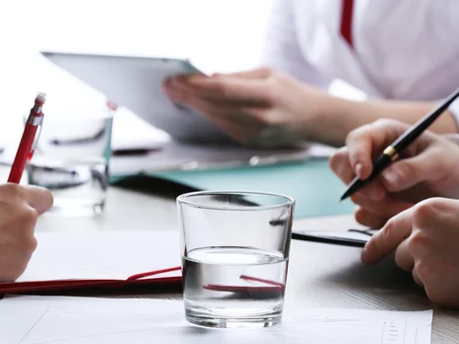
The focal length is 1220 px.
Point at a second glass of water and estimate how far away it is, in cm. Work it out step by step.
Position in the image: (234, 256)
Opposite edges: (232, 326), (235, 192)
Apparent size = √((235 - 232)² + (326 - 192)²) = 134 px
Actual size ≈ 8.2 cm
Distance = focal length × actual size / apparent size = 1220 × 8.2 / 134 = 74.7 cm
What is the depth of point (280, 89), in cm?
129.4
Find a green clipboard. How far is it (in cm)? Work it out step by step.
Position in the image: (275, 180)
Opposite edges: (146, 174), (352, 204)
Apparent size = √((352 - 146)² + (204 - 174)²) = 208 px
Actual size ≈ 19.6 cm
Distance = focal length × actual size / apparent size = 1220 × 19.6 / 208 = 115.0 cm
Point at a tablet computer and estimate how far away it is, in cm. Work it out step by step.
Position in the image: (143, 91)
Opposite edges: (43, 51), (232, 140)
Apparent size = √((232 - 43)² + (140 - 51)²) = 209 px
Actual size ≈ 21.4 cm
Distance = focal length × actual size / apparent size = 1220 × 21.4 / 209 = 124.9 cm
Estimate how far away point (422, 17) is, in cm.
148.9
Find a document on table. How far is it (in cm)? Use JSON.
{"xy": [192, 340], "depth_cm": 73.2}
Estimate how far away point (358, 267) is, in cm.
89.0
